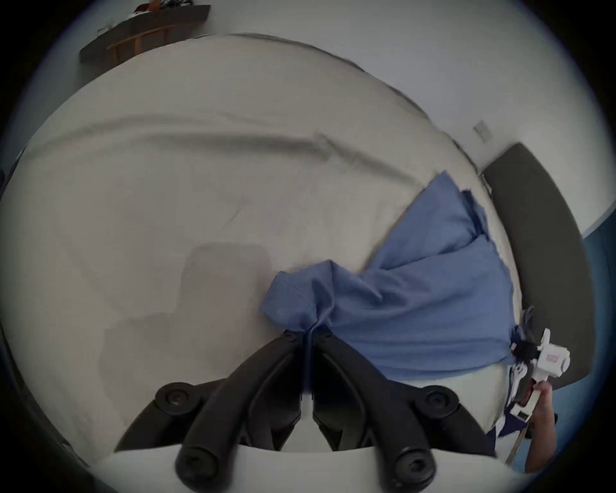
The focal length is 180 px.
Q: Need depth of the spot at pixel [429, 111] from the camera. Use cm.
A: 77.7 cm
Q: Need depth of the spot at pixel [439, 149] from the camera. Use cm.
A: 41.2 cm
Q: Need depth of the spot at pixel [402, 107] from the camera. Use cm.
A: 48.1 cm
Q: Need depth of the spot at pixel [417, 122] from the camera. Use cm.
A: 46.0 cm
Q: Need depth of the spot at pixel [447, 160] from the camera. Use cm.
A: 40.3 cm
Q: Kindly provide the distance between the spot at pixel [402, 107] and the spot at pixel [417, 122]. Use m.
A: 0.090 m
